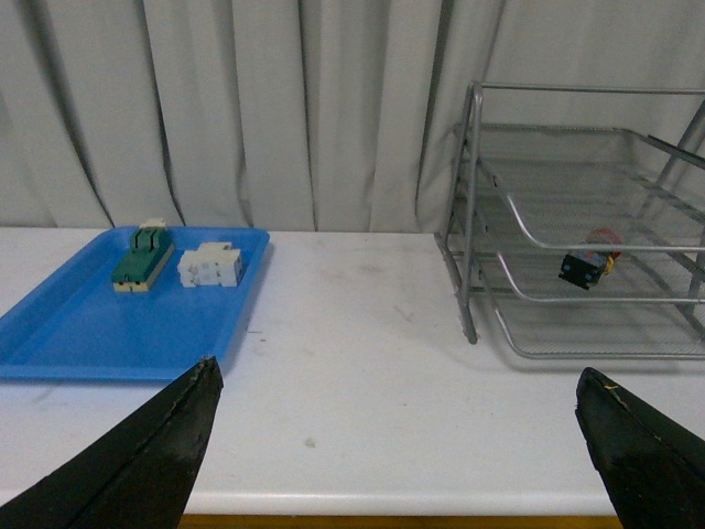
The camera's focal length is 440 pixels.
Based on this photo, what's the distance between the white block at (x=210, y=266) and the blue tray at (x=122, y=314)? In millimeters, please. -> 123 millimeters.
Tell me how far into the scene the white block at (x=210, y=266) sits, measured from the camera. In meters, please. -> 0.592 meters.
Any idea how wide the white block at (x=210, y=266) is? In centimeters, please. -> 8.5 centimeters.
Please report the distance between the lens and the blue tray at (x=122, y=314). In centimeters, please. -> 54.7 centimeters.
